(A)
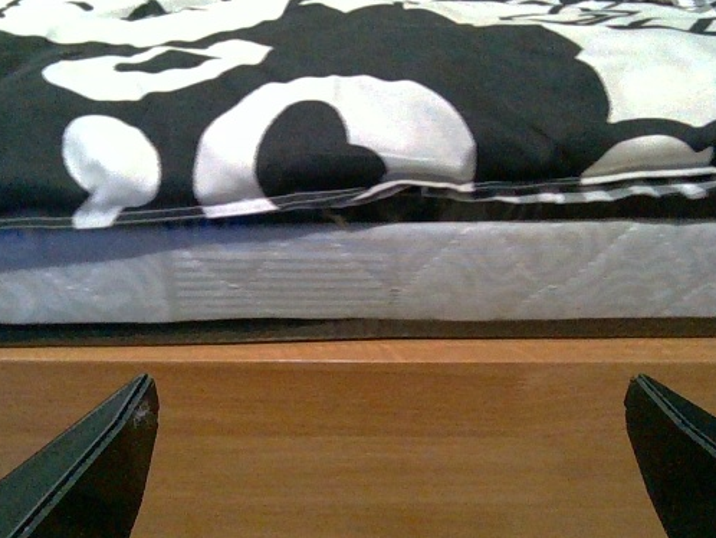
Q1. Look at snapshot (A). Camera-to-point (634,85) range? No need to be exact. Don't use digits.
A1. Two hundred sixty millimetres

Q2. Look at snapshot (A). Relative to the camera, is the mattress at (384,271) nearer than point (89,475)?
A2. No

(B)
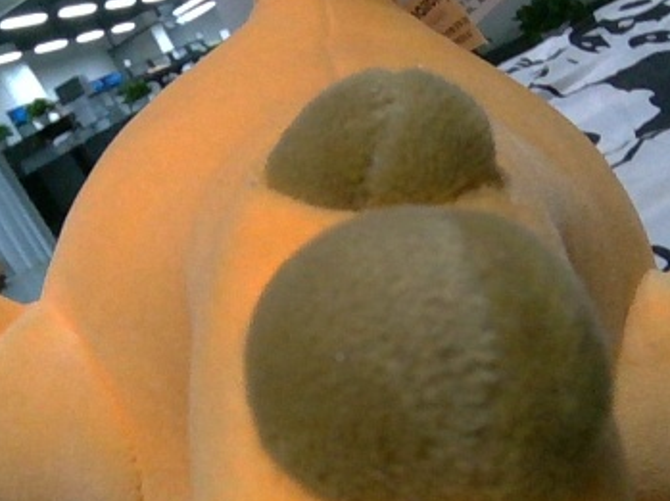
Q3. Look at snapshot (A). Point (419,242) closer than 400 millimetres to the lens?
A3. Yes

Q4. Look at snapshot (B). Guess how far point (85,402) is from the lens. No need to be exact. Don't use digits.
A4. One hundred sixteen millimetres

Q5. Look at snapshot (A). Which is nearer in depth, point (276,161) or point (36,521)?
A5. Point (36,521)

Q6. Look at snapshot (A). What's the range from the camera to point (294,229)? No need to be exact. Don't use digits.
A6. Two hundred forty-five millimetres

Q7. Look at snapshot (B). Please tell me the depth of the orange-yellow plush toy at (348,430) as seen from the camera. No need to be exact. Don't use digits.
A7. Fifty millimetres

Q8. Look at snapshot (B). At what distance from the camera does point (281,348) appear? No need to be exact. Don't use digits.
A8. Fifty-three millimetres

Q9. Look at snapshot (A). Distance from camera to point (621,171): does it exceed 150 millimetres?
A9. Yes

